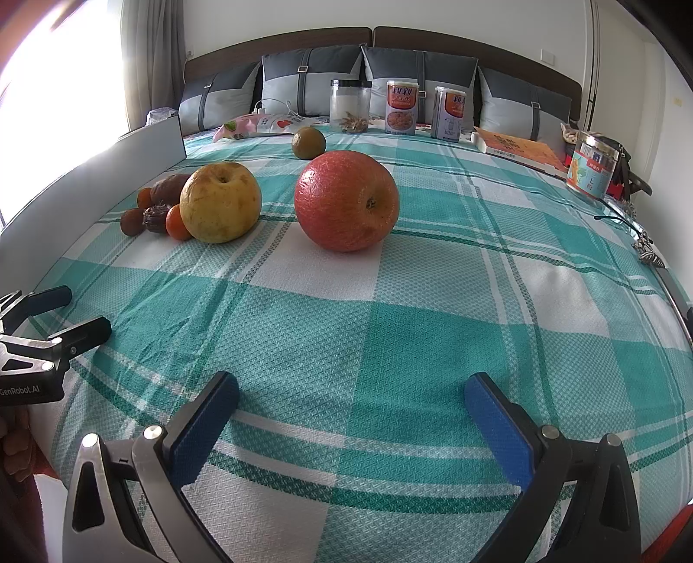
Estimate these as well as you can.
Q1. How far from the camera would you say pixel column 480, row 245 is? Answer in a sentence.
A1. From the lens, pixel column 480, row 245 is about 189 mm away.

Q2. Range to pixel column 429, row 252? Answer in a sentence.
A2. The depth at pixel column 429, row 252 is 179 mm.

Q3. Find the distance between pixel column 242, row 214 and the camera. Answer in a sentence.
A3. Pixel column 242, row 214 appears at a camera distance of 172 mm.

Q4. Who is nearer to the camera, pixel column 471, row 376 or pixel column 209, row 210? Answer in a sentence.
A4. Between pixel column 209, row 210 and pixel column 471, row 376, the nearer to the camera turns out to be pixel column 471, row 376.

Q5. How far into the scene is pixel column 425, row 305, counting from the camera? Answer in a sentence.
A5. The photo places pixel column 425, row 305 at a depth of 144 mm.

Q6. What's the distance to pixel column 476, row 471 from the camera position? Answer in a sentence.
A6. The camera's distance to pixel column 476, row 471 comes out to 81 mm.

